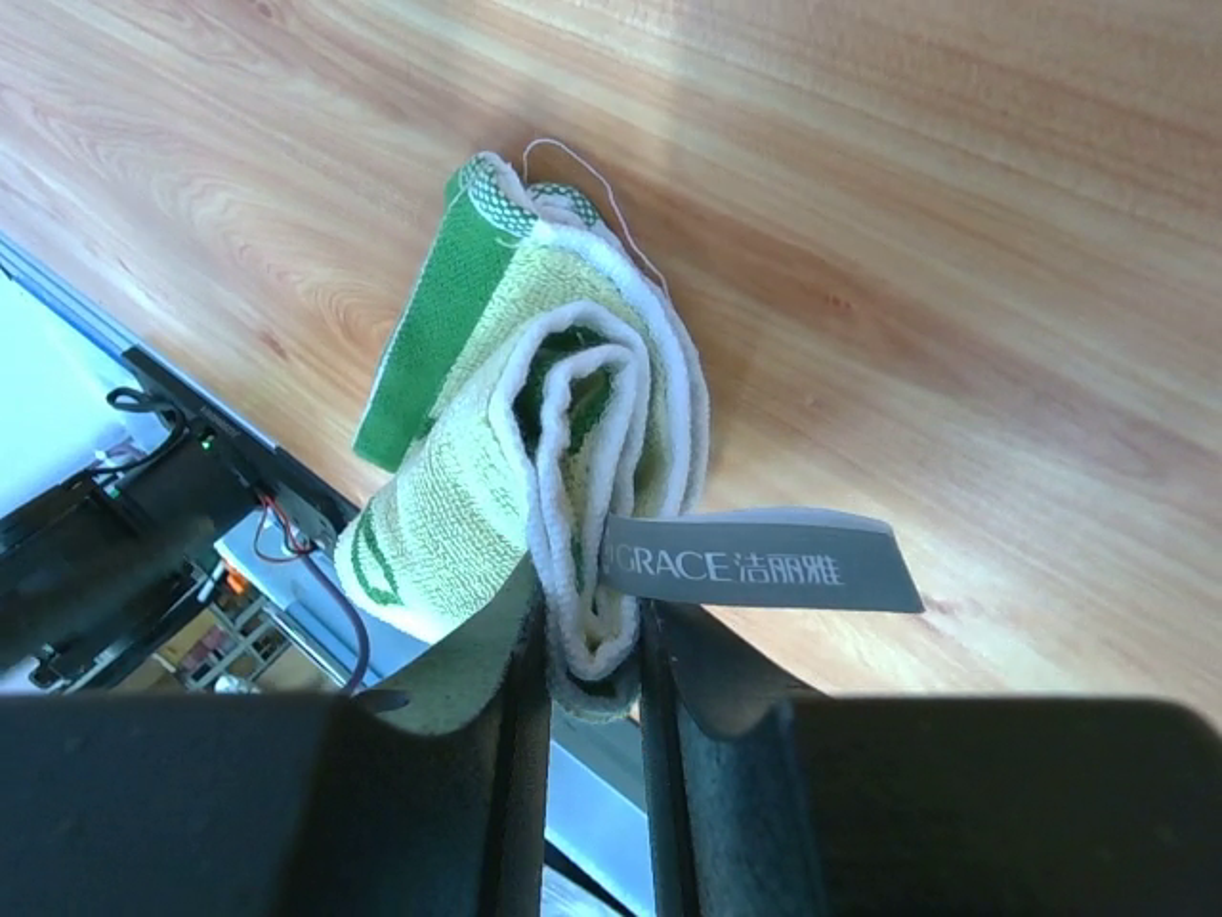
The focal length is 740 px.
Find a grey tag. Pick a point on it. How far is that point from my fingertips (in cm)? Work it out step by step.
Where the fingertips would meet: at (597, 556), depth ≈ 14.9 cm
Grey tag: at (770, 558), depth ≈ 11.0 cm
Ahead = object depth - fingertip depth = 11.0 - 14.9 = -3.9 cm
Right of the fingertips ≈ 2.6 cm
Down from the fingertips ≈ -0.5 cm
Straight-line distance = √(ahead² + right² + down²) = √((-3.9)² + 2.6² + (-0.5)²) = 4.7 cm
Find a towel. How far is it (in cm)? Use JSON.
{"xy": [558, 419], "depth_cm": 11.9}
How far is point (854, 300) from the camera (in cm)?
11.8
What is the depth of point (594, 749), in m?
0.410
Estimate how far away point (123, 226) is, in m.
0.329
